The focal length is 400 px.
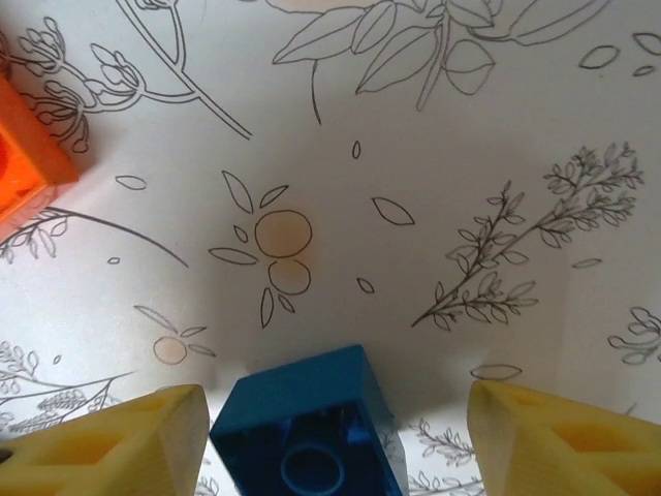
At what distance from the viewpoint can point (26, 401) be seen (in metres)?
0.108

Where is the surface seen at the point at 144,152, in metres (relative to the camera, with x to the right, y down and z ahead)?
(-0.041, -0.020, 0.086)

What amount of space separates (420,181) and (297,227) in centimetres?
2.8

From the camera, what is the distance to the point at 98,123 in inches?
3.36

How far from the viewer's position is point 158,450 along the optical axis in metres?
0.069

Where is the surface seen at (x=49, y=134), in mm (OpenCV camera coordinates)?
(-61, -24, 85)

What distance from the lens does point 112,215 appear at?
9.1 cm

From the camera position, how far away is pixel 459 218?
0.084 m

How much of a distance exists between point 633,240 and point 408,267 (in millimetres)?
46

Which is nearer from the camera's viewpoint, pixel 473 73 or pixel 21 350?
pixel 473 73

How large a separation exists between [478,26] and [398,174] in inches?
1.20

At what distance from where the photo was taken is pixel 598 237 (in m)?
0.082

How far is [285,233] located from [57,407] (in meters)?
0.082

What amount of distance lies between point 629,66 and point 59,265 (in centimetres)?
12.8

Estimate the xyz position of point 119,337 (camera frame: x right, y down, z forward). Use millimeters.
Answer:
(-53, 22, 100)

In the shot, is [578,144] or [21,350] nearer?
[578,144]

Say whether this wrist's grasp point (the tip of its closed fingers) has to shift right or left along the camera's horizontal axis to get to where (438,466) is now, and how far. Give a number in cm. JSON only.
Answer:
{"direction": "right", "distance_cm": 2.6}

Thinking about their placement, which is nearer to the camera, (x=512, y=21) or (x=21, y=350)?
(x=512, y=21)

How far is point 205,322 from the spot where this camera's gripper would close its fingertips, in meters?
0.037

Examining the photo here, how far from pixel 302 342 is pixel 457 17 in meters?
0.075

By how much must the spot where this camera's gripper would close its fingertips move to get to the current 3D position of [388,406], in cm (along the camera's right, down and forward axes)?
(1.2, 0.3, 0.5)

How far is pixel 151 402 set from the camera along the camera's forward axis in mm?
81

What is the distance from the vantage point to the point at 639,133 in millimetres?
76

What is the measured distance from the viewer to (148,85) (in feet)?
0.270
